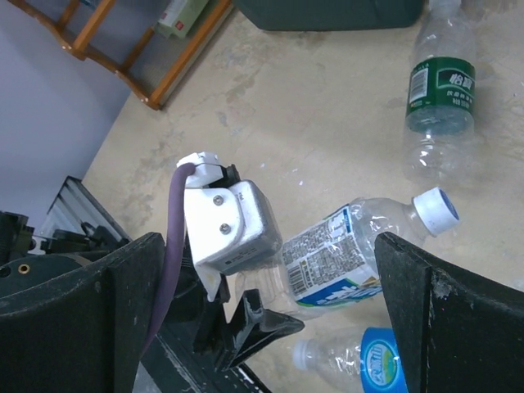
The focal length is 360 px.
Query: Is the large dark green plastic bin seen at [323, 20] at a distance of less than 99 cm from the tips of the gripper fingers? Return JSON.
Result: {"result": true}
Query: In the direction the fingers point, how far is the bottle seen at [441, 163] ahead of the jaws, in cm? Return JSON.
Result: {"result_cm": 15.5}
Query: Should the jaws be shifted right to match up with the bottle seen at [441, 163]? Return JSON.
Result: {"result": true}
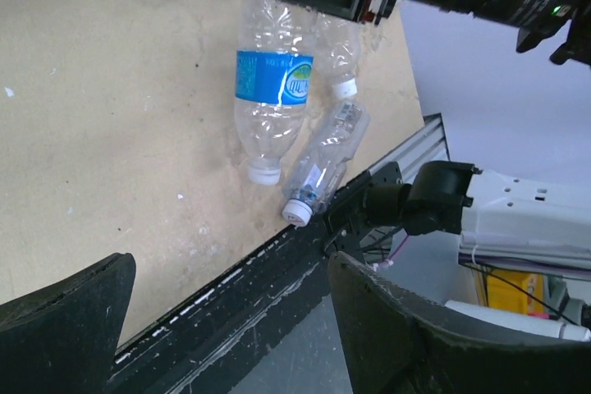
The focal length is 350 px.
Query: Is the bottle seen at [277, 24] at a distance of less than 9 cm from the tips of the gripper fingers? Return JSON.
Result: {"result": false}
